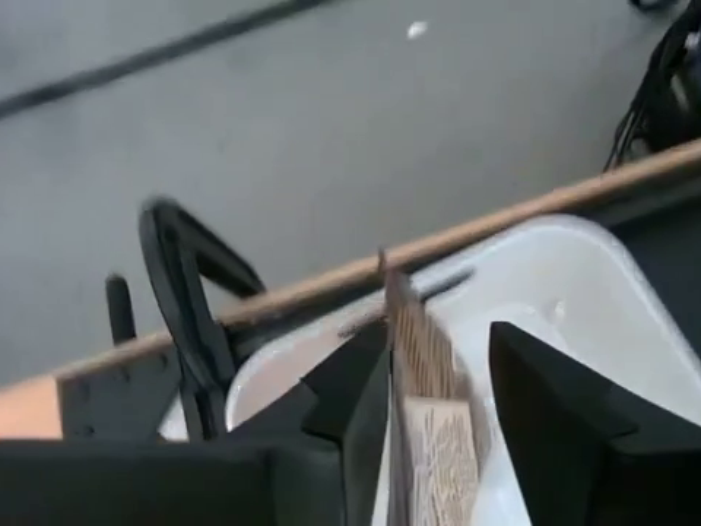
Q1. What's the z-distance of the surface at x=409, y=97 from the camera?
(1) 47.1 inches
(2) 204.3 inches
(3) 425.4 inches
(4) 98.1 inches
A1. 1

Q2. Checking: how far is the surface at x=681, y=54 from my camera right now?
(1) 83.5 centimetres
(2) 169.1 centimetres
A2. 1

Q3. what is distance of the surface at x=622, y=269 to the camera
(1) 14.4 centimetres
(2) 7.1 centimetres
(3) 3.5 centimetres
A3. 1

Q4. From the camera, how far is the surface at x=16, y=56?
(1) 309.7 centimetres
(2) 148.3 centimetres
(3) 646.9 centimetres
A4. 2

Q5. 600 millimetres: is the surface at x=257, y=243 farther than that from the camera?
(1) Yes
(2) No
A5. 1

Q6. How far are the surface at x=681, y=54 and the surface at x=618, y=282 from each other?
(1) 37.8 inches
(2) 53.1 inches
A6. 1

